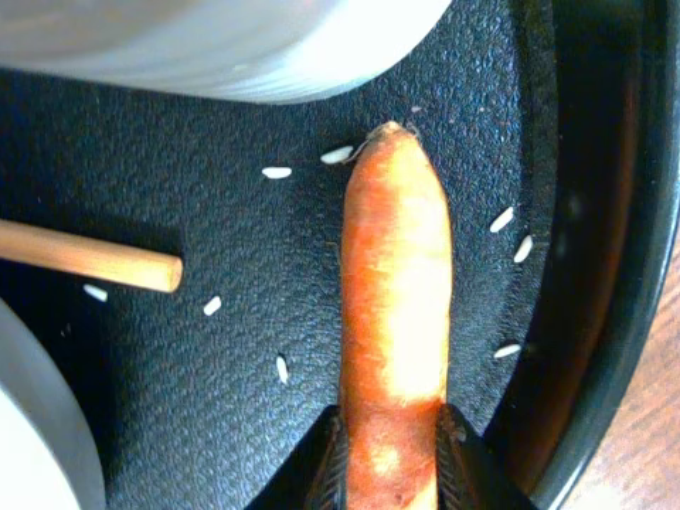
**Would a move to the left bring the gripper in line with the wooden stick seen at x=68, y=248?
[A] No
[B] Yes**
B

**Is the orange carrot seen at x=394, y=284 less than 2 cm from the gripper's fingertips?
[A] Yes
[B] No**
B

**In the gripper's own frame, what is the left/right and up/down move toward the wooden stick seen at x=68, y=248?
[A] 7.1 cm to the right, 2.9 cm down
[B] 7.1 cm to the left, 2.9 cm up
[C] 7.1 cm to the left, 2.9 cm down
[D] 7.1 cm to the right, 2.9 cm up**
B

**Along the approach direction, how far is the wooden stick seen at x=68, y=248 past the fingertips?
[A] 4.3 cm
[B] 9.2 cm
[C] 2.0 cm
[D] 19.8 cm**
C

